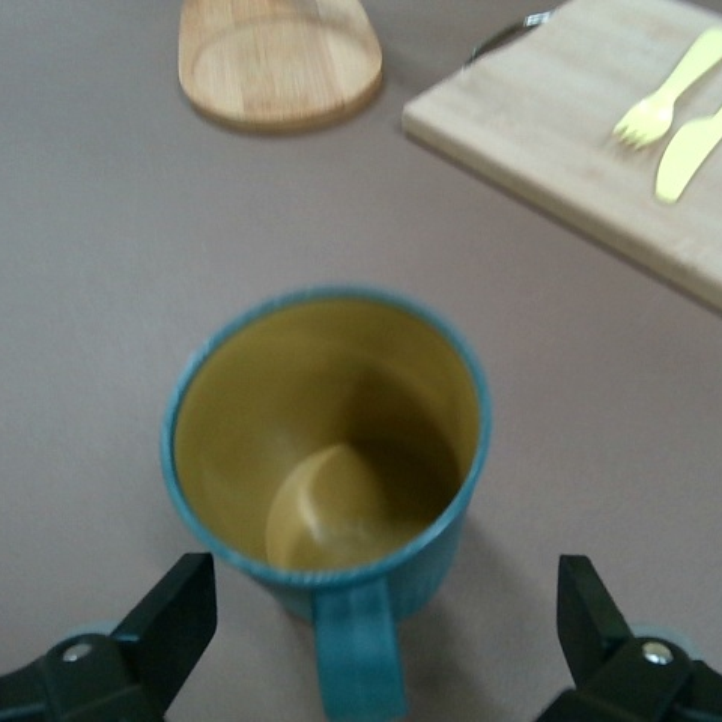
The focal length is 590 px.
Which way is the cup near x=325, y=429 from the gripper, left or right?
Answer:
left
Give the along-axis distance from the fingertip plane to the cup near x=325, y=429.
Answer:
6.7 cm
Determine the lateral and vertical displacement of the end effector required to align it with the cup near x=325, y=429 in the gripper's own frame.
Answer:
left: 2.8 cm, up: 3.2 cm
